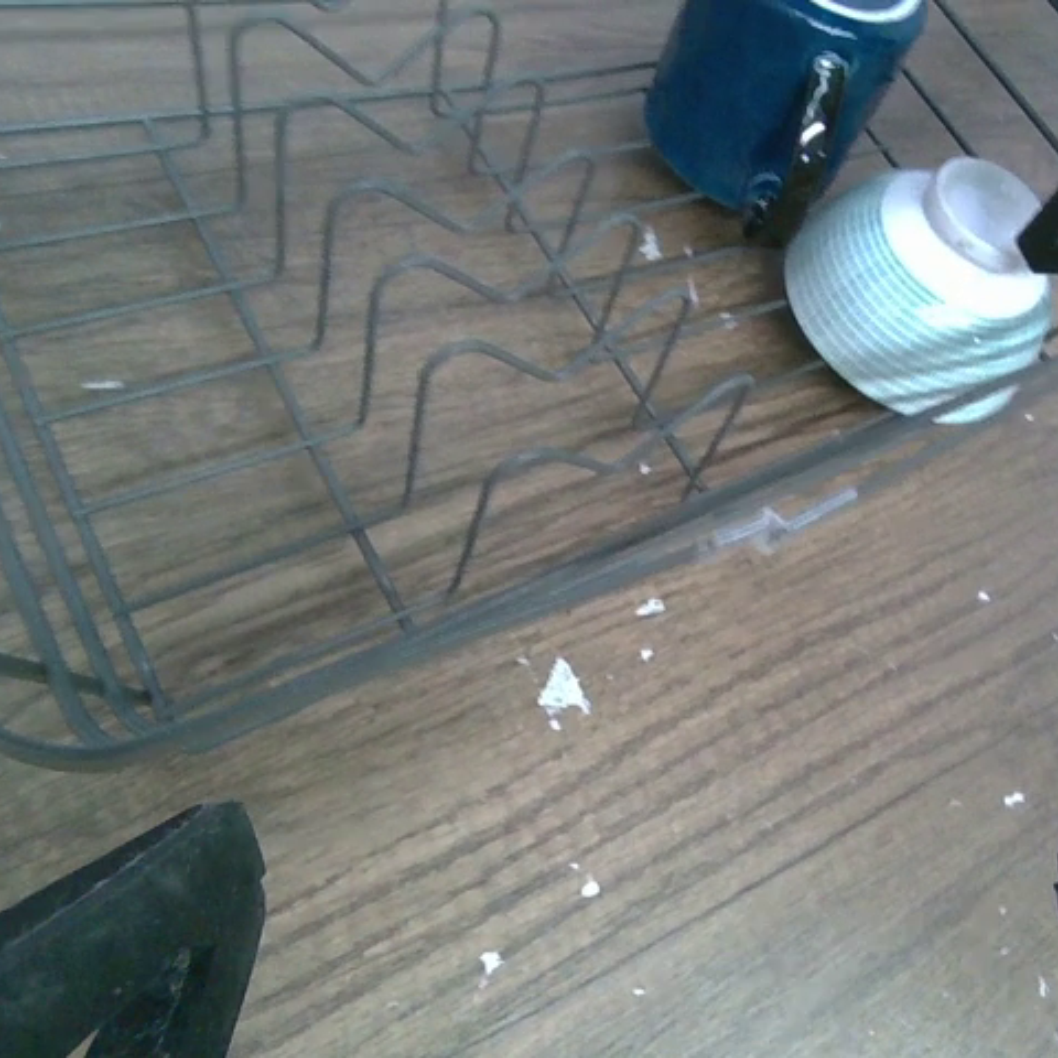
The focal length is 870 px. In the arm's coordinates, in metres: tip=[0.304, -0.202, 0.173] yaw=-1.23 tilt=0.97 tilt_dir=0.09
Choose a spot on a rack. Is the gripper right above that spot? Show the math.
Rack: pixel (353, 358)
Spot straight below the gripper: (458, 935)
Error right in the picture ≈ -0.054 m
Error up in the picture ≈ 0.177 m
Picture right, in the arm's axes = (cos(yaw), sin(yaw)) = (cos(-1.23), sin(-1.23)) = (0.334, -0.942)
Picture up, in the arm's axes = (-sin(yaw), cos(yaw)) = (0.942, 0.334)
Move = error right × picture right + error up × picture up = -0.054 × (0.334, -0.942) + 0.177 × (0.942, 0.334) = (0.149, 0.110) m
Target = tip + move = (0.304, -0.202) + (0.149, 0.110) = (0.453, -0.092) m
Distance to move = √(0.149² + 0.110²) = 0.185 m
Lined up (within 0.02 m)? 0.185 ≥ 0.02, so no
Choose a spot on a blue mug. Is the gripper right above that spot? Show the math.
Blue mug: pixel (765, 89)
Spot straight below the gripper: (458, 935)
Error right in the picture ≈ 0.070 m
Error up in the picture ≈ 0.273 m
Picture right, in the arm's axes = (cos(yaw), sin(yaw)) = (cos(-1.23), sin(-1.23)) = (0.334, -0.942)
Picture up, in the arm's axes = (-sin(yaw), cos(yaw)) = (0.942, 0.334)
Move = error right × picture right + error up × picture up = 0.070 × (0.334, -0.942) + 0.273 × (0.942, 0.334) = (0.281, 0.025) m
Target = tip + move = (0.304, -0.202) + (0.281, 0.025) = (0.585, -0.177) m
Distance to move = √(0.281² + 0.025²) = 0.282 m
Lined up (within 0.02 m)? 0.282 ≥ 0.02, so no
